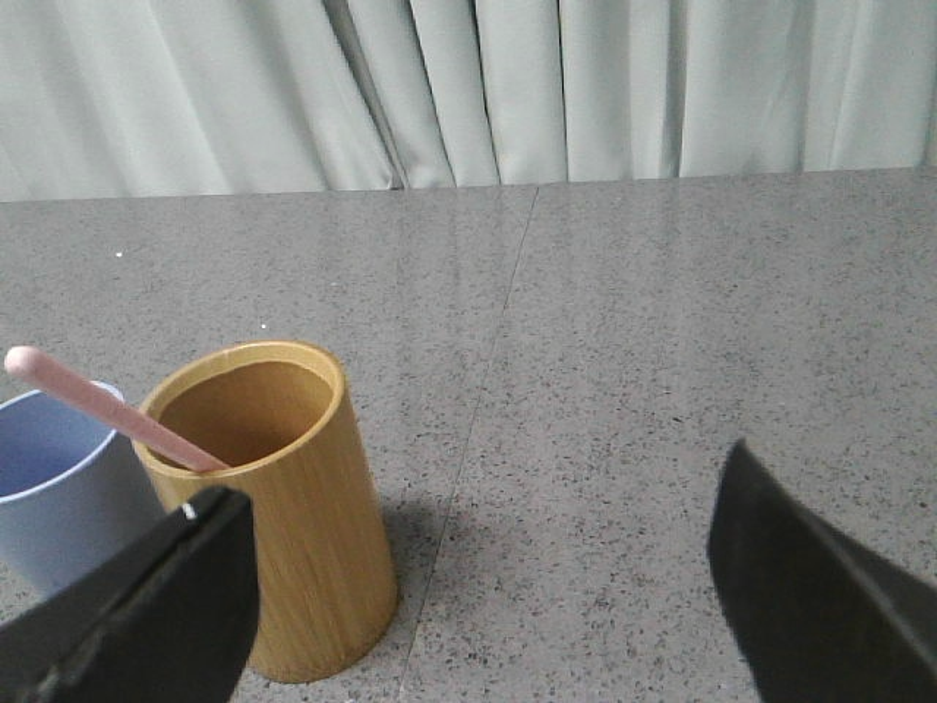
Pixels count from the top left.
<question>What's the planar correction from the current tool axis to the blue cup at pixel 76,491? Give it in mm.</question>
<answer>It's 164 mm to the left and 95 mm down.</answer>
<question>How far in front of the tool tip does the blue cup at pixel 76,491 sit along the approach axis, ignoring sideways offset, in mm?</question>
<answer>Looks like 159 mm.</answer>
